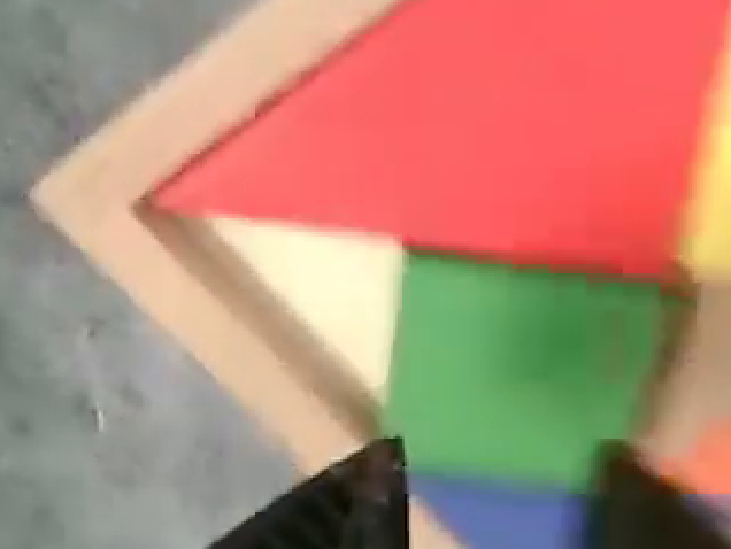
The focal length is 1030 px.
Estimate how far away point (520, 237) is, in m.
0.14
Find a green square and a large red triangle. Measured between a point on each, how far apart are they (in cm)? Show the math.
Green square: pixel (525, 366), depth ≈ 14.9 cm
Large red triangle: pixel (513, 120), depth ≈ 13.4 cm
Difference across the image ≈ 3.3 cm
Depth difference = 14.9 - 13.4 = 1.5 cm
Total distance = √(difference across the image² + depth difference²) = √(3.3² + 1.5²) = 3.6 cm
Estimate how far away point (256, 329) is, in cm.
15.0
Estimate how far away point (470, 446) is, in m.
0.16
